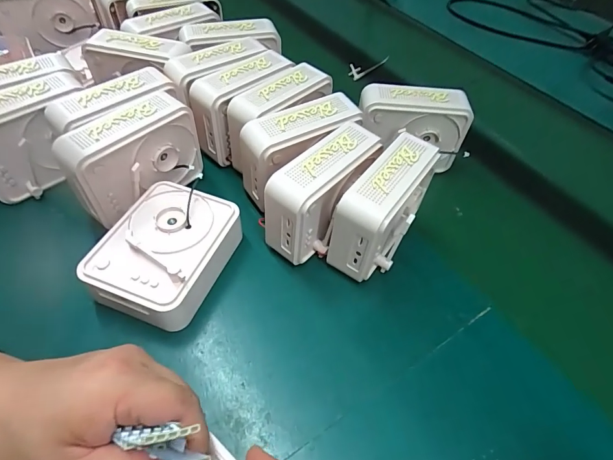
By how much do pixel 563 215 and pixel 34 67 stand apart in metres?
0.622

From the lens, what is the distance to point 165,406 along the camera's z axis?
0.659ft

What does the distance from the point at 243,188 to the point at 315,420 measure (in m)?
0.260

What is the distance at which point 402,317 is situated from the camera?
346 mm

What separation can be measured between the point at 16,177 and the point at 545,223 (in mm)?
592

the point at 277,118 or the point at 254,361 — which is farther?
the point at 277,118

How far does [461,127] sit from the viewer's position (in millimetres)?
436

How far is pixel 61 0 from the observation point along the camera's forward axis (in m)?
0.546

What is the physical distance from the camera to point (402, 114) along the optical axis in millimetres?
427

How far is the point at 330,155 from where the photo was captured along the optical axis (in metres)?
0.334

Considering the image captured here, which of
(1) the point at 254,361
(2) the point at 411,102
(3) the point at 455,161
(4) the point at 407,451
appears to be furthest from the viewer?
(3) the point at 455,161

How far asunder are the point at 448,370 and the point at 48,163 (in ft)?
1.443

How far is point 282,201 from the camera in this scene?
0.308m

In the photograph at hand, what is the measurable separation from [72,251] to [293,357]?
299 millimetres

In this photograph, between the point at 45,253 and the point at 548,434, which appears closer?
the point at 548,434

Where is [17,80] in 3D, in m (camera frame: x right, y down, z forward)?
(-0.293, -0.151, 0.382)

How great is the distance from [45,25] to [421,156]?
58.3 cm

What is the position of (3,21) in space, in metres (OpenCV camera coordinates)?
(-0.420, -0.289, 0.524)

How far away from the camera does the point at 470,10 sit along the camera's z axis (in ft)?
2.696

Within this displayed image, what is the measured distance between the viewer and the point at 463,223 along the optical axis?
44.2cm

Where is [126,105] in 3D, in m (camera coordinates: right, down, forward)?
(-0.173, -0.119, 0.363)

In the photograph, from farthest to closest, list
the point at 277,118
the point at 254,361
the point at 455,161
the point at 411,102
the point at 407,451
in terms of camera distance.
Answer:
the point at 455,161 > the point at 411,102 > the point at 277,118 > the point at 254,361 > the point at 407,451

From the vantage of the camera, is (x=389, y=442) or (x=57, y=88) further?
(x=57, y=88)
